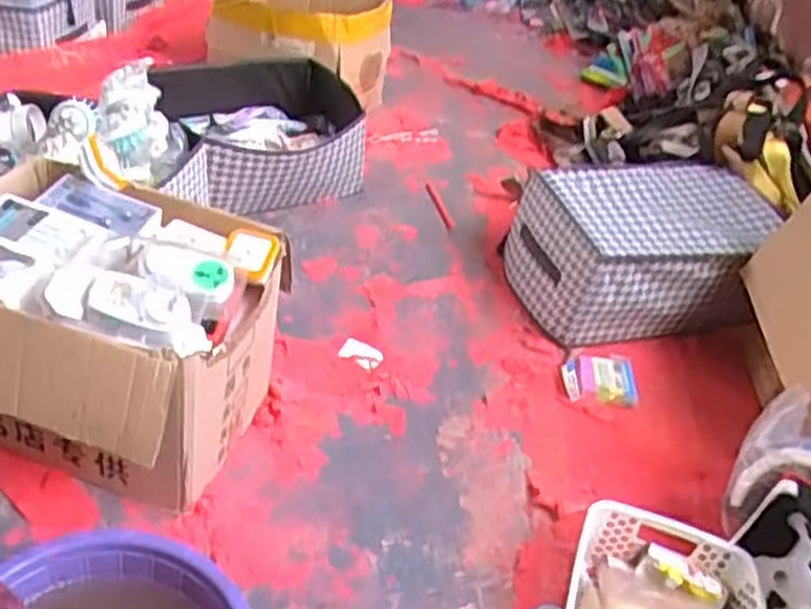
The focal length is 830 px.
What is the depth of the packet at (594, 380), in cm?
128.2
